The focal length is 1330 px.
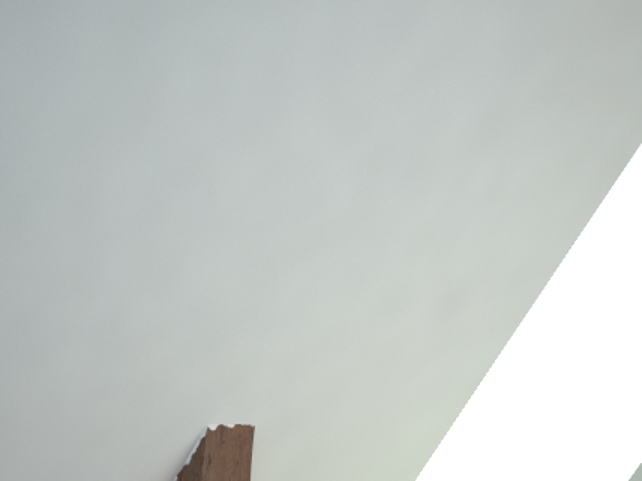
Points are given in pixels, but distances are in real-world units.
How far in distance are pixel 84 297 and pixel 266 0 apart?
59 cm

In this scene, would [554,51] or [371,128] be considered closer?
[371,128]

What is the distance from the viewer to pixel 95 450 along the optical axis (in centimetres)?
256

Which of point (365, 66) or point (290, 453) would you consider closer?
point (365, 66)

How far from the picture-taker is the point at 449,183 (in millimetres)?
2838

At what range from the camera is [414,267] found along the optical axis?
294 centimetres

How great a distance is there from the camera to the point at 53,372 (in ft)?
7.73

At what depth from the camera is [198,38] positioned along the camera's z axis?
2.13 meters

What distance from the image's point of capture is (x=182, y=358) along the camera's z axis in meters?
2.58

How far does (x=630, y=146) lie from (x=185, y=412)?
1328 mm

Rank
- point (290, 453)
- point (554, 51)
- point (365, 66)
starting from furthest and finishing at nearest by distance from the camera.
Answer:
point (290, 453)
point (554, 51)
point (365, 66)

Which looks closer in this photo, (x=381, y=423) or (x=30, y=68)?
(x=30, y=68)

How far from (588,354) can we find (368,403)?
6.30ft

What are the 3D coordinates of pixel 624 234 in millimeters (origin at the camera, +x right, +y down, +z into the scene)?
(1059, -21, 4599)

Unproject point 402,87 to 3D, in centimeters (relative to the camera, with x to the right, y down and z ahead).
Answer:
(16, -29, 254)

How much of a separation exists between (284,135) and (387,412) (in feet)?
3.48

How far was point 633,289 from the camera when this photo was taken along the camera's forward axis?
188 inches

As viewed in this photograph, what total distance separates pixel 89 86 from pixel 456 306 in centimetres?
136

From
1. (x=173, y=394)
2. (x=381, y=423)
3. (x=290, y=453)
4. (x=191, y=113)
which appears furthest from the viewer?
(x=381, y=423)

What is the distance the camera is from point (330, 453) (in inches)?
125

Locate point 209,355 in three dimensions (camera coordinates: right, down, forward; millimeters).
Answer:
(-219, 228, 2627)

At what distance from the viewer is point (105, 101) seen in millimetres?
2082

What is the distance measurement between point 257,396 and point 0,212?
0.91m
